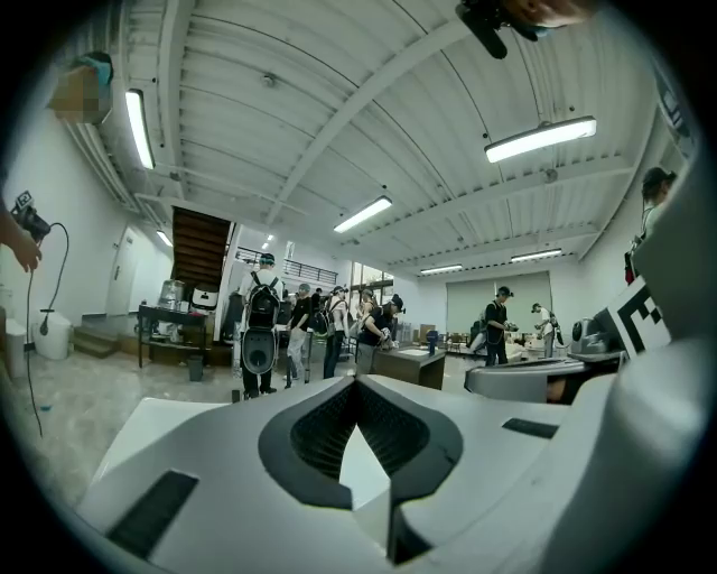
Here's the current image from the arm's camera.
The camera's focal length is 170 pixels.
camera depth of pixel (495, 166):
1.43 metres
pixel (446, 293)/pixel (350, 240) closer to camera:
Pixel (350, 240)
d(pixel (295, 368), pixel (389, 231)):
2.94 metres
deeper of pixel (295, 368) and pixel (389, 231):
Pixel (389, 231)
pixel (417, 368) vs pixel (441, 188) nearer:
Pixel (417, 368)
